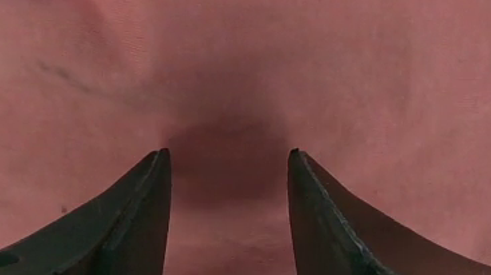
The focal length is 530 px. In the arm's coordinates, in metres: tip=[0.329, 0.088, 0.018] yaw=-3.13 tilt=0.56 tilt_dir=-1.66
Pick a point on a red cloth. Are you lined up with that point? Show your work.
Red cloth: at (426, 36)
Spot straight below the gripper: (227, 158)
Offset right in the picture ≈ 0.054 m
Offset up in the picture ≈ 0.036 m
Picture right, in the arm's axes = (cos(yaw), sin(yaw)) = (cos(-3.13), sin(-3.13)) = (-1.000, -0.012)
Picture up, in the arm's axes = (-sin(yaw), cos(yaw)) = (0.012, -1.000)
Move = offset right * picture right + offset up * picture up = 0.054 * (-1.000, -0.012) + 0.036 * (0.012, -1.000) = (-0.054, -0.037) m
Goal = tip + move = (0.329, 0.088) + (-0.054, -0.037) = (0.275, 0.051) m
Distance to move = sqrt((-0.054)^2 + (-0.037)^2) = 0.065 m
Lined up (within 0.02 m)? 0.065 >= 0.02, so no
